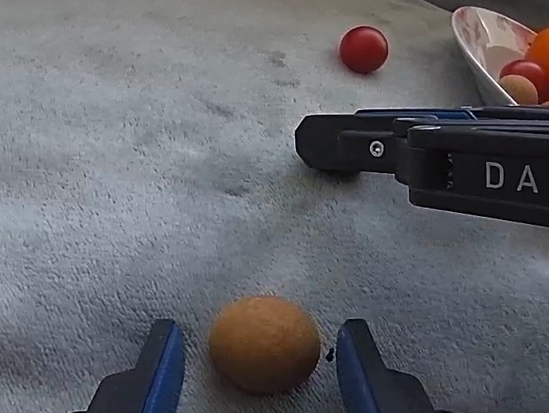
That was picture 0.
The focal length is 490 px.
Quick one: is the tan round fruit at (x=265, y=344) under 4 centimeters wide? Yes.
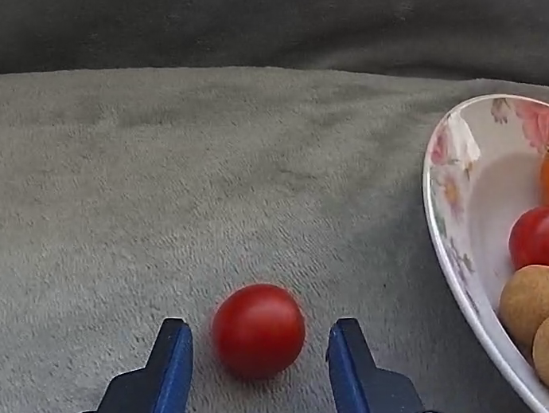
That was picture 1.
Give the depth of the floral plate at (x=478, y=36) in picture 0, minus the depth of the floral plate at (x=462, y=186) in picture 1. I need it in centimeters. 12.0 centimeters.
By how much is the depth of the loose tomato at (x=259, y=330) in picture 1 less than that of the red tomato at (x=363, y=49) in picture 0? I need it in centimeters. 11.2 centimeters.
